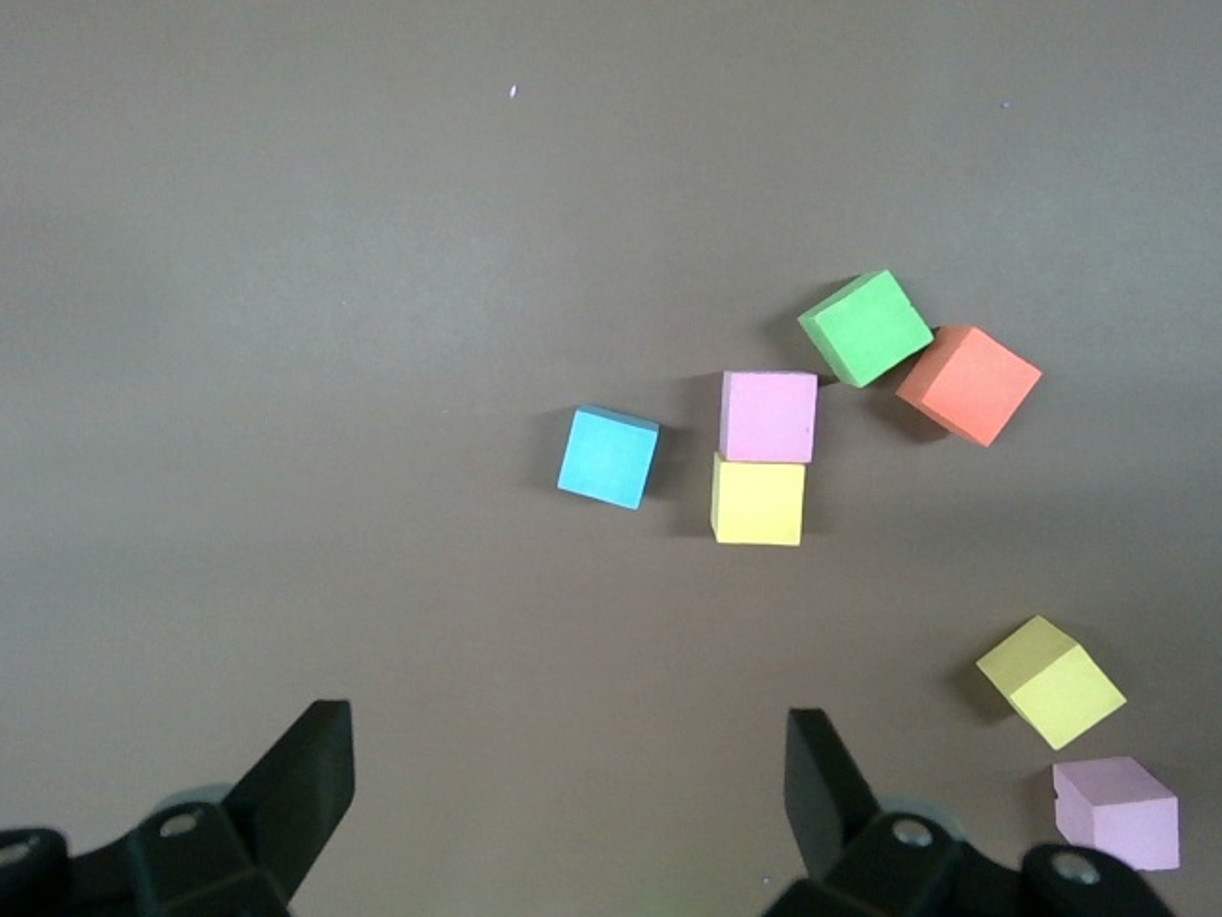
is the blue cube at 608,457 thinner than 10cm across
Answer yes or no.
Yes.

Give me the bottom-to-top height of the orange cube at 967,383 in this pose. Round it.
Roughly 6cm.

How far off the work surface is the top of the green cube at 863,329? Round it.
Roughly 6cm.

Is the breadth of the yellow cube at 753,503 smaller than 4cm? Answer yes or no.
No.

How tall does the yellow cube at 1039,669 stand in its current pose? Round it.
Roughly 6cm.

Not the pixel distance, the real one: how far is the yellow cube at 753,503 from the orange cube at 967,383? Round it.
Roughly 17cm.

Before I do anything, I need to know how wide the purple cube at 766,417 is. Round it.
Roughly 6cm.

